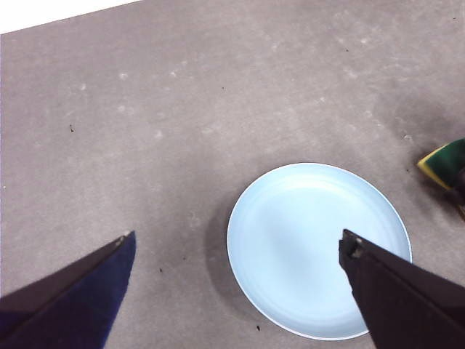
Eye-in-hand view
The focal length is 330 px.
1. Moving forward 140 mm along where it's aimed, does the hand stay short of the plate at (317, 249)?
Yes
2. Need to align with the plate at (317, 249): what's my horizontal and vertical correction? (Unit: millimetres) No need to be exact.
Right by 93 mm, down by 144 mm
